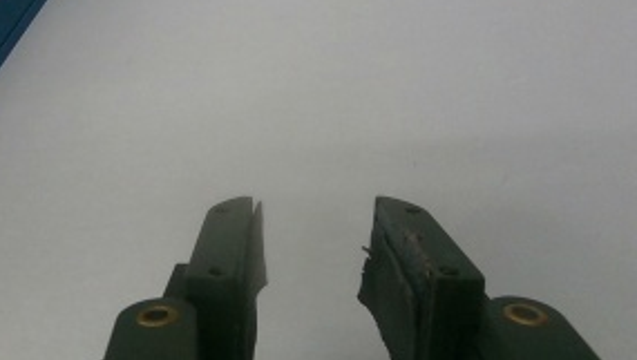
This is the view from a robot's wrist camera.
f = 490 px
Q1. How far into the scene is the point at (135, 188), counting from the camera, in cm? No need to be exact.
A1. 19

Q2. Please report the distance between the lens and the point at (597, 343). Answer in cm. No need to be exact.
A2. 12

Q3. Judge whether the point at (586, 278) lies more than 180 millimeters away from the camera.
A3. No.

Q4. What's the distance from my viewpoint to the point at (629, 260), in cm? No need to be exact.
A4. 13

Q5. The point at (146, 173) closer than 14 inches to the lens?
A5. Yes.

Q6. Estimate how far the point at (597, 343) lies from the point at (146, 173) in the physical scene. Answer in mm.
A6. 165

